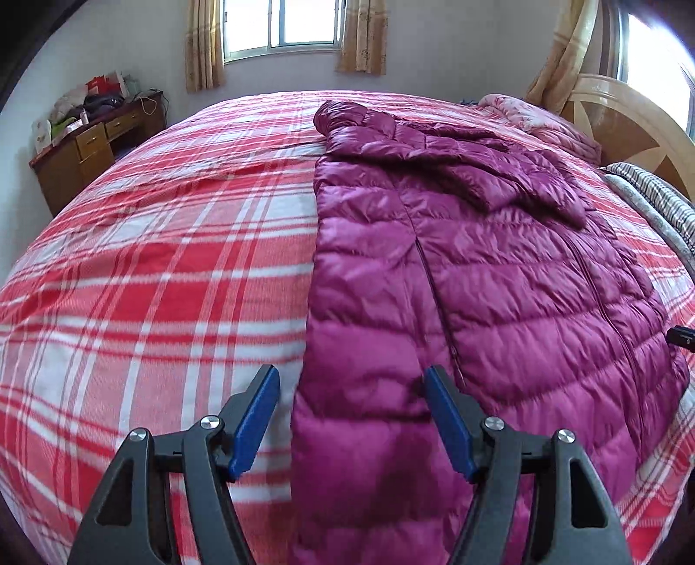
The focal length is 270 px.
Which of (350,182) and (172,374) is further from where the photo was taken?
(350,182)

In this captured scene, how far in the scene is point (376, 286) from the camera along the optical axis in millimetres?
142

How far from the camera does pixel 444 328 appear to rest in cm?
13.0

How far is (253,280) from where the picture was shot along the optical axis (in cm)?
15.4

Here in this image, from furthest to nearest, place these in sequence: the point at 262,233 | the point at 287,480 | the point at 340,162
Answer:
1. the point at 340,162
2. the point at 262,233
3. the point at 287,480

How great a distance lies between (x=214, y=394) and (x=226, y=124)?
63.2 centimetres

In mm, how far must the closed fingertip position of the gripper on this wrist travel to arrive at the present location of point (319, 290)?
42

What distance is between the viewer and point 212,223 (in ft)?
0.624

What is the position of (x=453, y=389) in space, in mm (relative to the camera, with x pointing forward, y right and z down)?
(91, 39, 34)

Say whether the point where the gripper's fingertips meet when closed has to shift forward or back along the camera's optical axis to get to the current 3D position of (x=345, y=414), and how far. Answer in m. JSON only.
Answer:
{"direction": "back", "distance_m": 0.029}

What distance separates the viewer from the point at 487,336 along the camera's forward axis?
5.00 inches

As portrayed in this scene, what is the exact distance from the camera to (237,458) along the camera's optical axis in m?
0.063

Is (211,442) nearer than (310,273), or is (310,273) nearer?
(211,442)

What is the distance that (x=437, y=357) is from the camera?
12.1 centimetres

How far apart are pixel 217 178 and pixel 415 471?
31.3 cm

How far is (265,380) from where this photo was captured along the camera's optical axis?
102 mm

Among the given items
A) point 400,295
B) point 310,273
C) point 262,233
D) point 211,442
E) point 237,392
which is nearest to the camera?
point 211,442

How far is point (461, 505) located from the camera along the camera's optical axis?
7.8 cm

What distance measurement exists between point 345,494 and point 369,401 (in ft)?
0.133

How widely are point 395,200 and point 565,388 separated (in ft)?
0.576

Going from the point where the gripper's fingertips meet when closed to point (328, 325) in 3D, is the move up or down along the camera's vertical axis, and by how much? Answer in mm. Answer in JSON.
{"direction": "up", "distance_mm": 22}

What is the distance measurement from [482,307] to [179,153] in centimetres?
49.8

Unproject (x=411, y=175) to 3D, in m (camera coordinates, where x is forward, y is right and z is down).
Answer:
(0.222, 0.056, -0.113)

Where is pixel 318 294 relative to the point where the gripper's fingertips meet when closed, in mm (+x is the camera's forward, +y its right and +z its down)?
(5, -16, -37)

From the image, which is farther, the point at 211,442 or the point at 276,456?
the point at 276,456

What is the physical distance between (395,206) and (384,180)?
43mm

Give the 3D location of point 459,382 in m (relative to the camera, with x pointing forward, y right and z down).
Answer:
(0.114, 0.051, 0.039)
